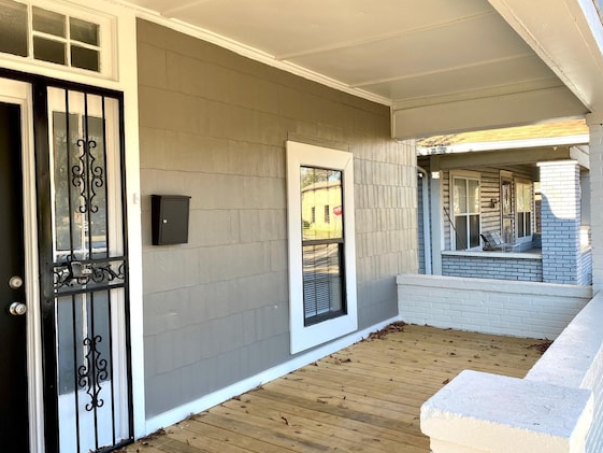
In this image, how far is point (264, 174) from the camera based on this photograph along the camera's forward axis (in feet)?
13.9

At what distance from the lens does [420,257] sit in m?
9.70

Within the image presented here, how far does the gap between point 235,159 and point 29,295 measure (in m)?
1.73

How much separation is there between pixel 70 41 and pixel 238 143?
1381 millimetres

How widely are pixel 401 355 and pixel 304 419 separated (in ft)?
5.80

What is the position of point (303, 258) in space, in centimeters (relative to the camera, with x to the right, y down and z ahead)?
(2, 29, 477)

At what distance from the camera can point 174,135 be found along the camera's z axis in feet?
11.2

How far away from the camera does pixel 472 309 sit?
5964 mm

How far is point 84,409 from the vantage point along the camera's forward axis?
297 cm

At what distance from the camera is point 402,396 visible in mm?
3932

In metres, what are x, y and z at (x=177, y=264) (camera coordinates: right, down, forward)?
(-0.82, 0.25, 3.45)

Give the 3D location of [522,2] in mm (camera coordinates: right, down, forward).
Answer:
(918, -927, 2147)

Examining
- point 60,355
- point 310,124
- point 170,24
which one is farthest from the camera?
point 310,124

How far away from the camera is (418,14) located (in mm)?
3362

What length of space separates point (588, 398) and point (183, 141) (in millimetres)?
2746

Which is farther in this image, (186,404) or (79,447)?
(186,404)

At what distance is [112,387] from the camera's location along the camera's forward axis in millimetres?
3099

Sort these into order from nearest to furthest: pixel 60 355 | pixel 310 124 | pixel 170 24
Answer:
pixel 60 355, pixel 170 24, pixel 310 124

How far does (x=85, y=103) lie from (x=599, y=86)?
11.3 feet

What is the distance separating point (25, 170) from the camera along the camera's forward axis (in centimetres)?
275

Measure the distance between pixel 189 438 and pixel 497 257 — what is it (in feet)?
23.8

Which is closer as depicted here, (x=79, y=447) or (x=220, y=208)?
(x=79, y=447)

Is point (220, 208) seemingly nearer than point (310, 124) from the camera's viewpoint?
Yes
